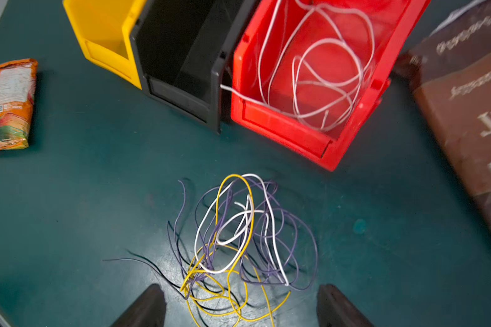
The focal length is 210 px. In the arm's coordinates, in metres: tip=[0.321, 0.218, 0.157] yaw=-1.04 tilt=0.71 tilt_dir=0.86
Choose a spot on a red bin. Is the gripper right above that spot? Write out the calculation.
Red bin: at (394, 11)
Going straight down, the gripper lands at: (274, 253)
Offset right in the image: about 0.136 m
Offset up in the image: about 0.241 m
Image right, in the arm's axes = (cos(yaw), sin(yaw)) = (cos(-1.04), sin(-1.04)) = (0.506, -0.862)
Image up, in the arm's axes = (-sin(yaw), cos(yaw)) = (0.862, 0.506)
Move = offset right * image right + offset up * image up = 0.136 * (0.506, -0.862) + 0.241 * (0.862, 0.506) = (0.277, 0.005) m
New position = tip + move = (0.321, 0.218) + (0.277, 0.005) = (0.598, 0.223) m
Length of the move = sqrt(0.277^2 + 0.005^2) = 0.277 m
Lined up (within 0.02 m)? 0.277 >= 0.02, so no
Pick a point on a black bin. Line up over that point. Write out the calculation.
Black bin: at (189, 28)
Going straight down, the gripper lands at: (274, 253)
Offset right in the image: about -0.100 m
Offset up in the image: about 0.263 m
Image right, in the arm's axes = (cos(yaw), sin(yaw)) = (cos(-1.04), sin(-1.04)) = (0.506, -0.862)
Image up, in the arm's axes = (-sin(yaw), cos(yaw)) = (0.862, 0.506)
Move = offset right * image right + offset up * image up = -0.100 * (0.506, -0.862) + 0.263 * (0.862, 0.506) = (0.176, 0.219) m
New position = tip + move = (0.321, 0.218) + (0.176, 0.219) = (0.497, 0.437) m
Length of the move = sqrt(0.176^2 + 0.219^2) = 0.281 m
Lined up already (within 0.02 m)? 0.281 >= 0.02, so no
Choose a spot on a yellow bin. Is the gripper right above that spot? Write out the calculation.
Yellow bin: at (103, 16)
Going straight down, the gripper lands at: (274, 253)
Offset right in the image: about -0.218 m
Offset up in the image: about 0.287 m
Image right, in the arm's axes = (cos(yaw), sin(yaw)) = (cos(-1.04), sin(-1.04)) = (0.506, -0.862)
Image up, in the arm's axes = (-sin(yaw), cos(yaw)) = (0.862, 0.506)
Move = offset right * image right + offset up * image up = -0.218 * (0.506, -0.862) + 0.287 * (0.862, 0.506) = (0.137, 0.333) m
New position = tip + move = (0.321, 0.218) + (0.137, 0.333) = (0.458, 0.551) m
Length of the move = sqrt(0.137^2 + 0.333^2) = 0.360 m
Lined up (within 0.02 m)? 0.360 >= 0.02, so no
